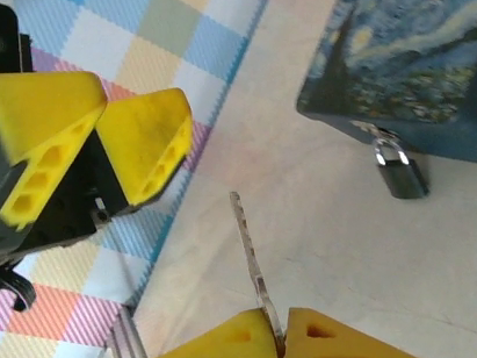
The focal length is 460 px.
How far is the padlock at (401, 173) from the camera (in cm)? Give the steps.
Real size ≈ 5.0 cm
Opposite edges: (383, 137), (414, 198)
Size in the image = √((414 − 383)² + (198 − 137)²) = 68 px
Distance = focal length × real size / size in the image = 460 × 5.0 / 68 = 33.8 cm
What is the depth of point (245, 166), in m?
0.597
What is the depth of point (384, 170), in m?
0.333
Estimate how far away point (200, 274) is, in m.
0.589
